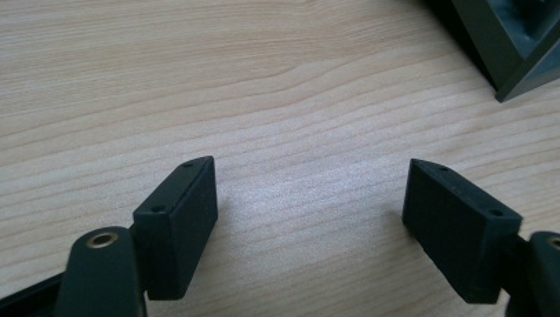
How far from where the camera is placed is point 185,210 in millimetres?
74

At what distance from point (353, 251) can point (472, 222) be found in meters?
0.05

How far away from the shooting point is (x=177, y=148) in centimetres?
12.2

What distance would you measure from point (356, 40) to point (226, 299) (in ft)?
0.44

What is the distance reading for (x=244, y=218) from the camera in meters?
0.11

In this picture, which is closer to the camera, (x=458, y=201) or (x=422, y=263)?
(x=458, y=201)

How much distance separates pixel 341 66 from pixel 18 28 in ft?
0.55

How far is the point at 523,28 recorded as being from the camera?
12.4cm

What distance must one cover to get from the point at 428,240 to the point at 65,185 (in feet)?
0.41

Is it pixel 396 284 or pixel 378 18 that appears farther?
pixel 378 18

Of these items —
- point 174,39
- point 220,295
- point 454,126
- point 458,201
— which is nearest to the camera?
point 458,201

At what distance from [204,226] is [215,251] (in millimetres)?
20

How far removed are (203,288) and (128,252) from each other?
0.04 m

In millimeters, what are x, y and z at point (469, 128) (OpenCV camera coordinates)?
(82, -13, 128)

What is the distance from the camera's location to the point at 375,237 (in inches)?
4.13

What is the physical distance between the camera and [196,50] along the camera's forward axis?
0.490 feet

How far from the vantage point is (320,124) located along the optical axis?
128 millimetres

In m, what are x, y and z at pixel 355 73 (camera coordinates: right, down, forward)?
(0.036, -0.040, 0.142)

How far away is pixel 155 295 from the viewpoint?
0.234 ft

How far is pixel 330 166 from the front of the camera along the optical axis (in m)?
0.12

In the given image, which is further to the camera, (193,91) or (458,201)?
(193,91)

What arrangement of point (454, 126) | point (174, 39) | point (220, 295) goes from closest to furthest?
point (220, 295), point (454, 126), point (174, 39)

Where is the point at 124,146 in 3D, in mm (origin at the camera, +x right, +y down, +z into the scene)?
(-63, -5, 122)
